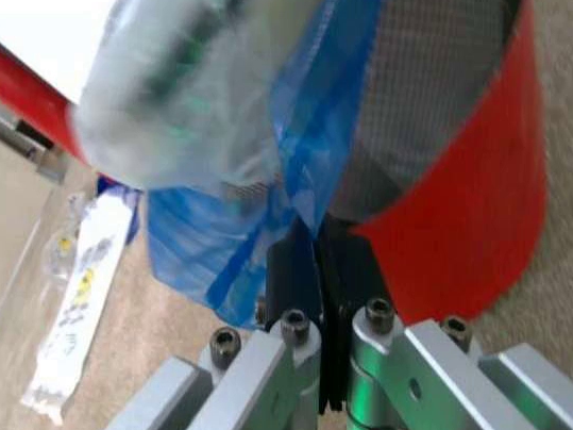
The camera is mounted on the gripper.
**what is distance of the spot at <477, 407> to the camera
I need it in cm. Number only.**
6.2

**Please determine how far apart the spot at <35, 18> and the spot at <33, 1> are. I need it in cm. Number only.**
3.8

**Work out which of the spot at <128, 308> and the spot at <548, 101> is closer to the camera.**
spot at <548, 101>

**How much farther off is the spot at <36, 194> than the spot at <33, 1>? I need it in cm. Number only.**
109.3

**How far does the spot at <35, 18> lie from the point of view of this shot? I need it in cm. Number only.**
68.3

